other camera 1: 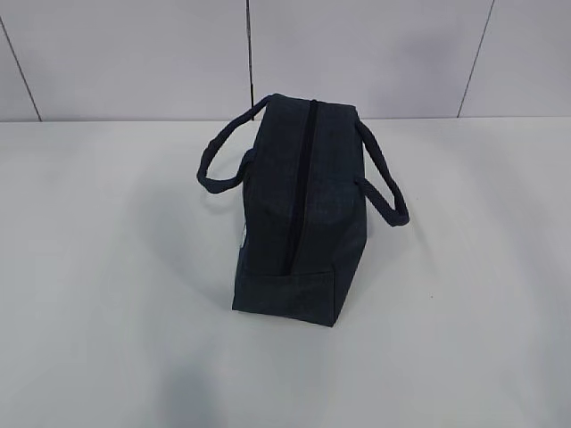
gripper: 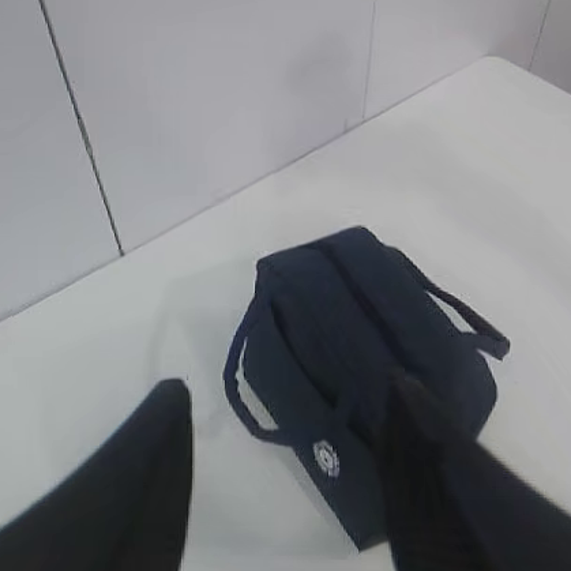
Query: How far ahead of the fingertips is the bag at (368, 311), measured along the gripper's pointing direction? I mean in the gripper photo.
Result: 14.8 in.
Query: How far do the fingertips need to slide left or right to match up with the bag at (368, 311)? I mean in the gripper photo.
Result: Right: 2.7 in.
